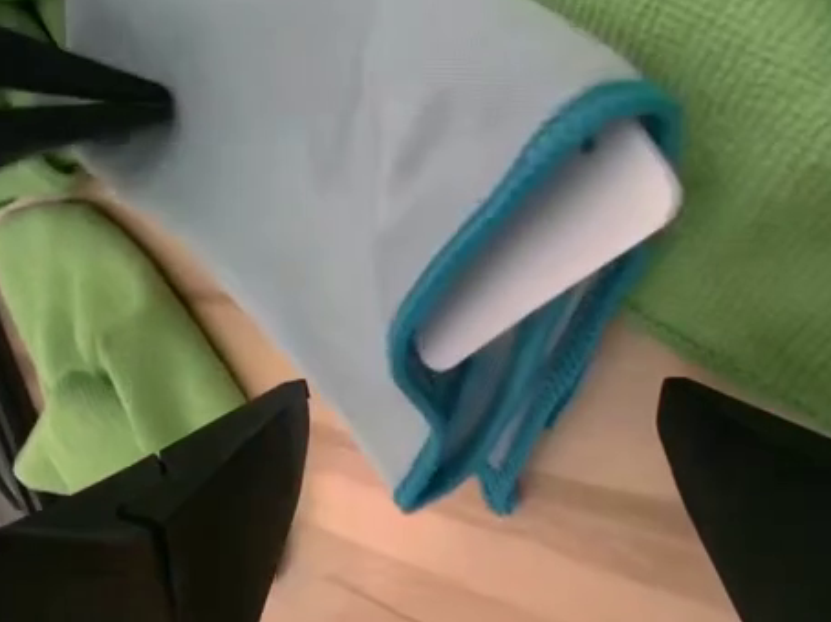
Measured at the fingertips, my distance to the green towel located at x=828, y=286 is 58 millimeters.
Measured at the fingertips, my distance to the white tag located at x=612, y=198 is 44 millimeters.
